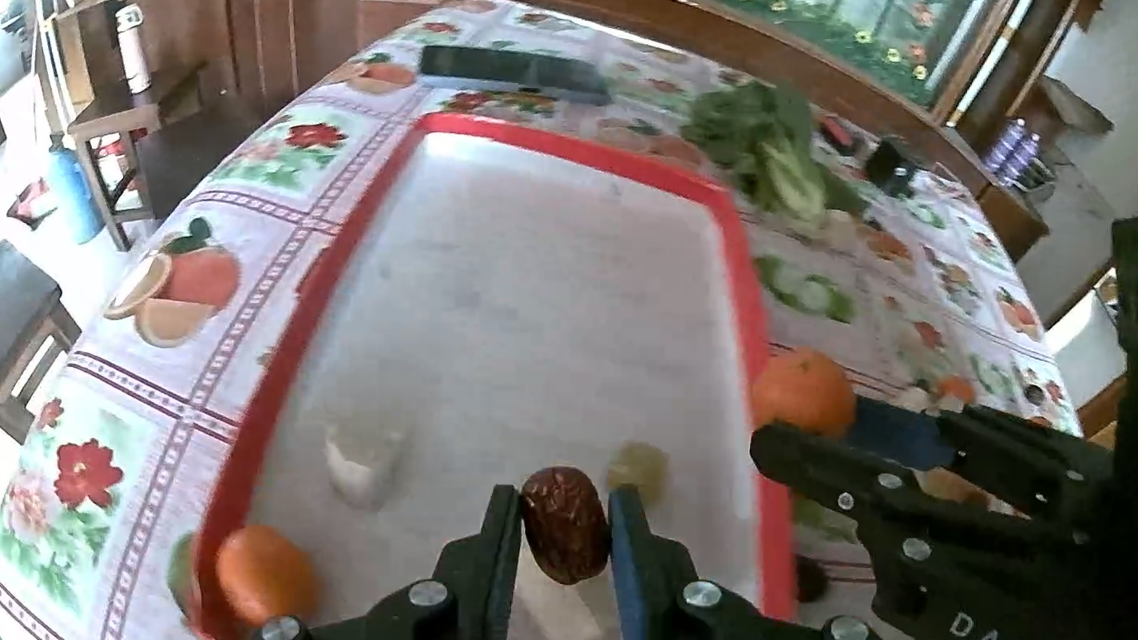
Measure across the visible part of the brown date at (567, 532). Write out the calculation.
Actual size ≈ 2.9 cm
Endpoints: (545, 468), (584, 579)
Apparent size = √((584 - 545)² + (579 - 468)²) = 118 px
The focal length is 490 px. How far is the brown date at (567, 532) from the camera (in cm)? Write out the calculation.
Depth = focal length × actual size / apparent size = 490 × 2.9 / 118 = 12.0 cm
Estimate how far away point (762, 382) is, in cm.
15.1
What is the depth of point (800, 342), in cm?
27.1
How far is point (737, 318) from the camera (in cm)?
24.9
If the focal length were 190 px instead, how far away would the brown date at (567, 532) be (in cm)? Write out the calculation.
Depth = focal length × actual size / apparent size = 190 × 2.9 / 118 = 4.7 cm
